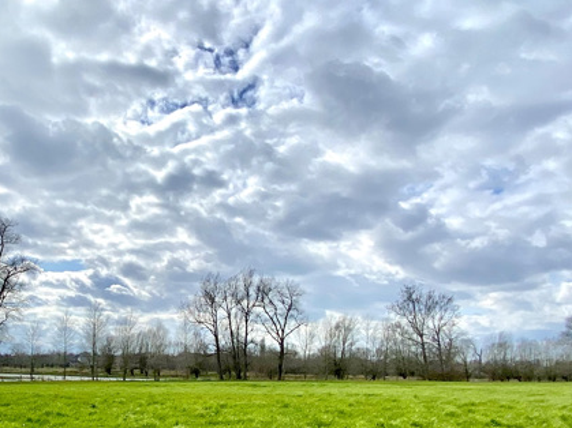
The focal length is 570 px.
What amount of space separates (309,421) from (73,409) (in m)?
7.95

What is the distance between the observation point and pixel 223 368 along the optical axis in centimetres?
7645

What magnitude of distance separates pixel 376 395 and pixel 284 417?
1172 centimetres

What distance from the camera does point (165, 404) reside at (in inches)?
778

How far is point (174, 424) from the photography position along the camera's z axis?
14.2m

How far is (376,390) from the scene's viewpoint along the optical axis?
1352 inches

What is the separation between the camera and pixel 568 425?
15.7 metres

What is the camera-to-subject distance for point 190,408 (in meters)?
18.3

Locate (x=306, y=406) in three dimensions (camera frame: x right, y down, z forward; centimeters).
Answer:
(52, 666, 1943)

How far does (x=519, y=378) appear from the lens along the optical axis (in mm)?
83746

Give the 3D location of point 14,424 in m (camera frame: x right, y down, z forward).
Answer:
(-7.45, 5.91, 13.91)

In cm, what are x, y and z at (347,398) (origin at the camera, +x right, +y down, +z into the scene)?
(228, 791, 2450)

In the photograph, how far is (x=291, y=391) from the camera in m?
31.5

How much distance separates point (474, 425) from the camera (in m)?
15.4
